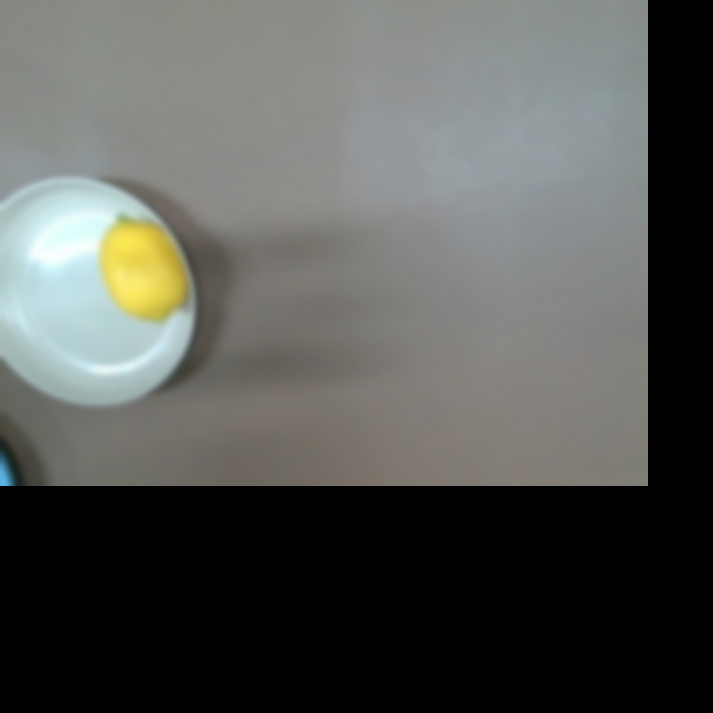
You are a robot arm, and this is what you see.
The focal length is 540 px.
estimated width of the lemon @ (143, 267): 6.0cm
